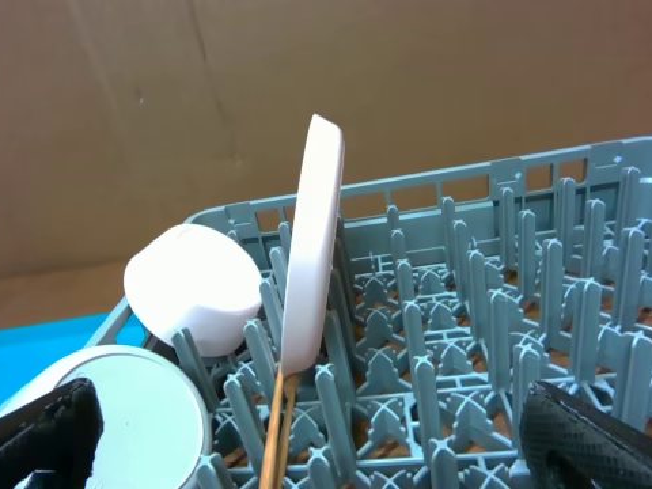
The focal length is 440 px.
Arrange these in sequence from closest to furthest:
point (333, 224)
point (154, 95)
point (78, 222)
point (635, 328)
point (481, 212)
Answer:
point (333, 224) < point (635, 328) < point (481, 212) < point (154, 95) < point (78, 222)

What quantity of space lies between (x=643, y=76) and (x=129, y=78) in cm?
61.4

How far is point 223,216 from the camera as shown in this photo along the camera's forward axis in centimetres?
48.7

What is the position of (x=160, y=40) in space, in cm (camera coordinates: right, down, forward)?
(-20.1, -24.9, 52.5)

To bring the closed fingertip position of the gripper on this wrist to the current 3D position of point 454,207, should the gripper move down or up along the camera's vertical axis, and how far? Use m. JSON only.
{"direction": "up", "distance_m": 0.072}

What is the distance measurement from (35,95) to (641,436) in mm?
700

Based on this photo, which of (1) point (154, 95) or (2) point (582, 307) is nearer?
(2) point (582, 307)

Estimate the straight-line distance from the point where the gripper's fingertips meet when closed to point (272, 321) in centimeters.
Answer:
25.9

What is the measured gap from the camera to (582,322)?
0.281 metres

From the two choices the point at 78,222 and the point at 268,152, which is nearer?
the point at 268,152

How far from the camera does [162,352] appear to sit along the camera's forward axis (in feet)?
1.103

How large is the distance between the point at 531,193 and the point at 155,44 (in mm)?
464

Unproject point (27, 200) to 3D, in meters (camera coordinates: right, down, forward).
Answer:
(-0.453, -0.067, 0.647)

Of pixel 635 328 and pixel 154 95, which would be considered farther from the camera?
pixel 154 95

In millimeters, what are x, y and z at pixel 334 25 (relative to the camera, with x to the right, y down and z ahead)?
(10, -254, 507)

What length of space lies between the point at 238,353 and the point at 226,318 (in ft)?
0.183

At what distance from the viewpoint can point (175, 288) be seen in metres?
0.331

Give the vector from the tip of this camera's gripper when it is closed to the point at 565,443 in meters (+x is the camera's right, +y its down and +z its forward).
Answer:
(0.047, 0.001, -0.014)

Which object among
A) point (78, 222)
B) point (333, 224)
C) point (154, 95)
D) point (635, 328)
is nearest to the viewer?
point (333, 224)

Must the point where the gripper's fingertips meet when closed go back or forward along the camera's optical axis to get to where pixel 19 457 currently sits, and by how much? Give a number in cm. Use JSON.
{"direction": "back", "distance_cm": 2.7}

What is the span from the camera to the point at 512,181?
44.1cm

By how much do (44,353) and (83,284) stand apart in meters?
0.176

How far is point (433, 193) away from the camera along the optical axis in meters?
0.473

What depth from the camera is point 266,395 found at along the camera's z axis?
12.28 inches

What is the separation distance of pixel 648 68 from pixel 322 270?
0.500 m

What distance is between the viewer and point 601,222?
0.369m

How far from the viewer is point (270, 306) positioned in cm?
35.2
